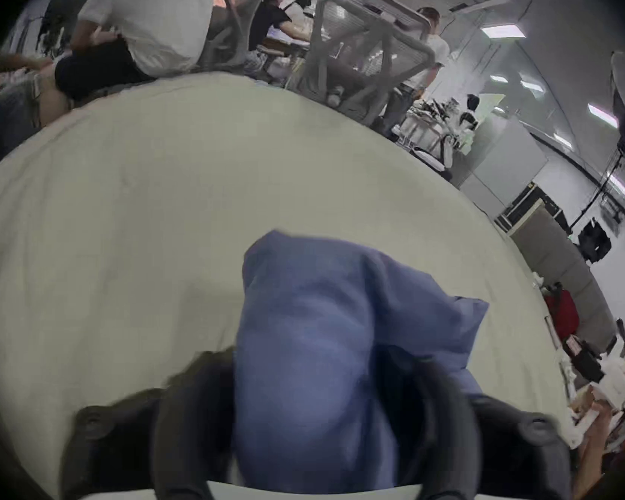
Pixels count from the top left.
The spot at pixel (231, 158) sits 0.237m from the camera.
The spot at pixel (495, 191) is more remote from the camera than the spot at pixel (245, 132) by 2.149m.
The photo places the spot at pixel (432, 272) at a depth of 0.257m.
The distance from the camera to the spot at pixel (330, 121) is 0.589m.
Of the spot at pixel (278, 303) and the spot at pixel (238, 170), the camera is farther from the spot at pixel (238, 170).
